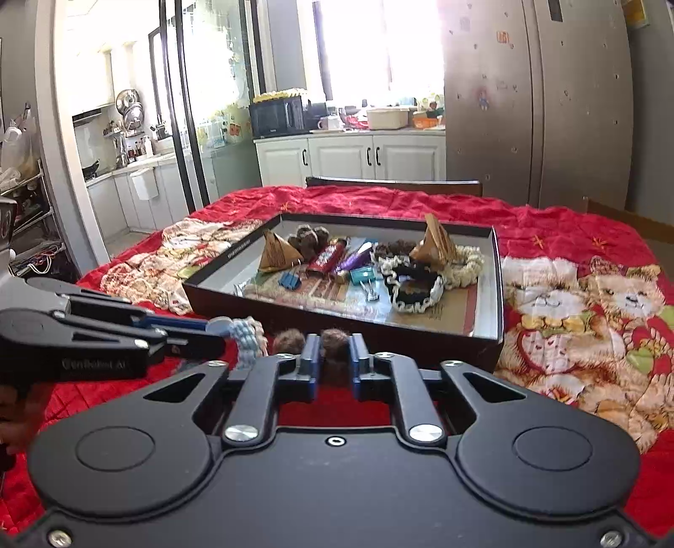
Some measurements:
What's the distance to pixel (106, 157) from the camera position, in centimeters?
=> About 309.8 centimeters
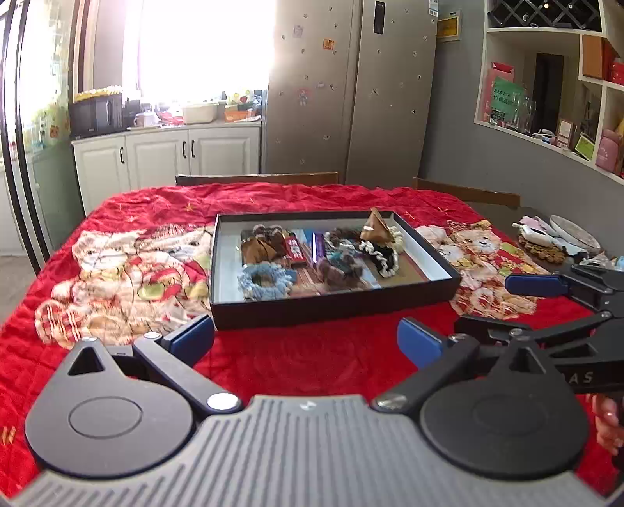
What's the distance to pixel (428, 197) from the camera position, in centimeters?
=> About 72.5 centimeters
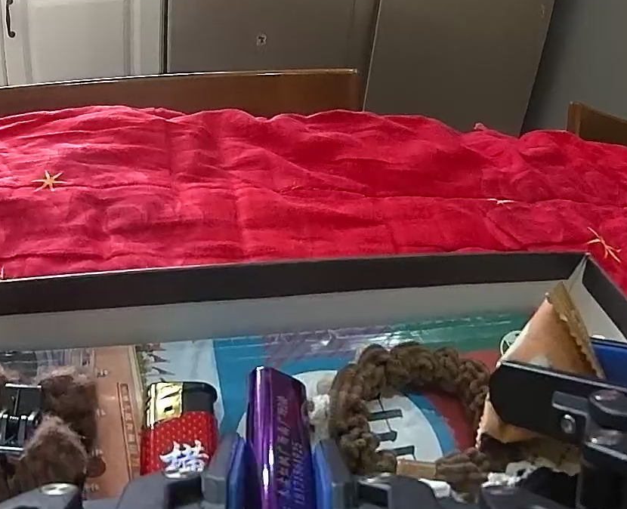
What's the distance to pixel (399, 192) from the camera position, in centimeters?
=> About 35.5 centimeters
